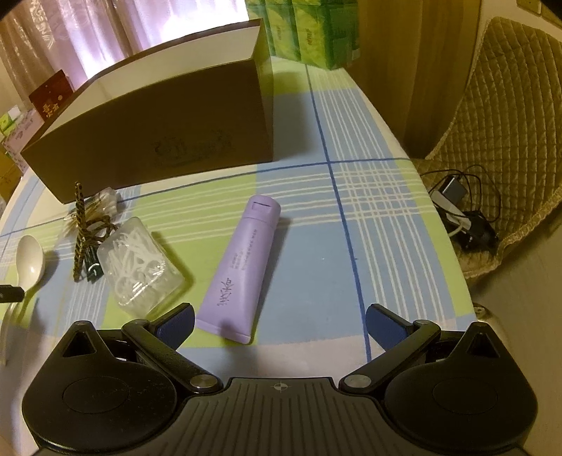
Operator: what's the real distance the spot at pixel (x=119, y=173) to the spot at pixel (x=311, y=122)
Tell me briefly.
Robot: Going straight from the spot at pixel (x=119, y=173) to the spot at pixel (x=311, y=122) covers 25.0 cm.
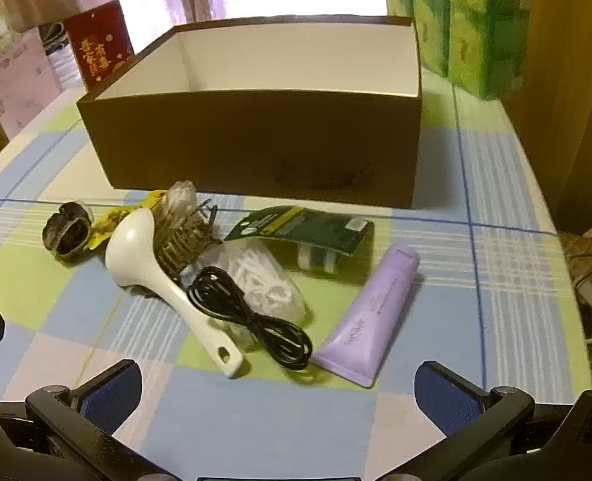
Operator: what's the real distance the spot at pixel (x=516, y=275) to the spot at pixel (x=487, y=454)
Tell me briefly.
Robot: Going straight from the spot at pixel (x=516, y=275) to the spot at pixel (x=487, y=454) covers 30.3 cm.
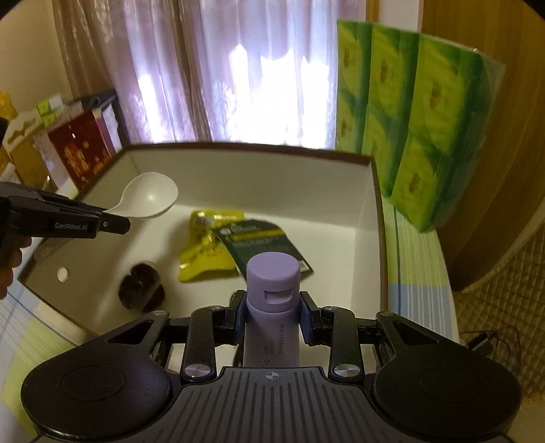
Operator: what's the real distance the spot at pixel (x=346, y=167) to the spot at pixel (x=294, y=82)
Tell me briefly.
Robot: Going straight from the spot at pixel (x=346, y=167) to the spot at pixel (x=294, y=82) covers 107.6 cm.
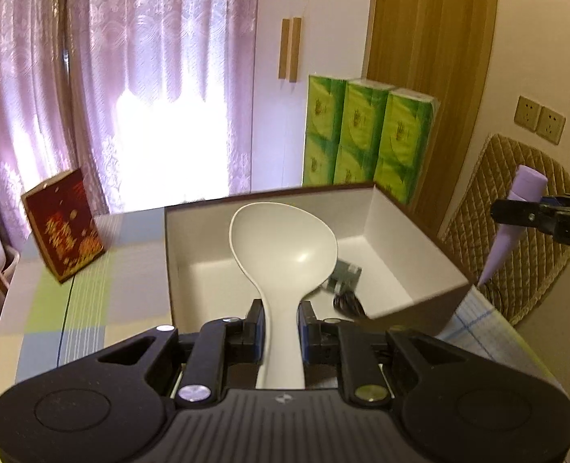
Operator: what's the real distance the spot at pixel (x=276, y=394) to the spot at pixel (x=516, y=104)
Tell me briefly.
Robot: Going straight from the spot at pixel (x=276, y=394) to the spot at pixel (x=516, y=104) covers 102.6 cm.
